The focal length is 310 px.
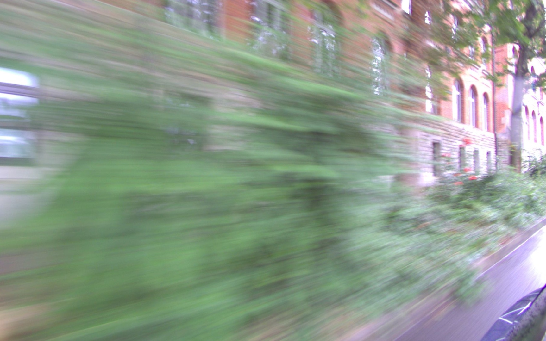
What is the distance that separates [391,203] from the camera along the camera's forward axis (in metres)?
7.60

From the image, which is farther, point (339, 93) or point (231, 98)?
point (339, 93)

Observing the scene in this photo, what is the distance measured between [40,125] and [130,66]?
0.58 m

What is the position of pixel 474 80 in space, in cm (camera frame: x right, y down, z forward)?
(1359, -586, 2187)

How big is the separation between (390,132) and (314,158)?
0.82m

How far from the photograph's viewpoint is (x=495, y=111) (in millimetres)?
24868

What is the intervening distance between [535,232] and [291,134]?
23.6ft

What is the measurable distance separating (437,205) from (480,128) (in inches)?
723

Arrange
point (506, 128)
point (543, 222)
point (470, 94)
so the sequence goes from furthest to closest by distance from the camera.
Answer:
point (506, 128)
point (470, 94)
point (543, 222)

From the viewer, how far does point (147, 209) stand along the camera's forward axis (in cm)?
178

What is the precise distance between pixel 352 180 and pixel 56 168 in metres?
2.14

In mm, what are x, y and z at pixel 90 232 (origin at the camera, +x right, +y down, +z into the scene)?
(-603, 196, 1010)

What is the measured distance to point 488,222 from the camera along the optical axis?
622 centimetres

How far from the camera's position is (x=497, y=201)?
8.52 m

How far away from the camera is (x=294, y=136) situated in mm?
2783

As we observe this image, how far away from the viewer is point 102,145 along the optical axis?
20.6 feet

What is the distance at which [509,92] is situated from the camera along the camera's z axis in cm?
2460

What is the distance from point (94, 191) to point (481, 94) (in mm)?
27043

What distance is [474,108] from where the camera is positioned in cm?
2258

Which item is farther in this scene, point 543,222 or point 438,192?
point 438,192

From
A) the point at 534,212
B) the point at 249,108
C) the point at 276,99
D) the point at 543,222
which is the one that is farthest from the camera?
the point at 534,212

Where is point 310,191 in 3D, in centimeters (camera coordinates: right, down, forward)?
(31, 17, 269)

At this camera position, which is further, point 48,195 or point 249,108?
point 249,108
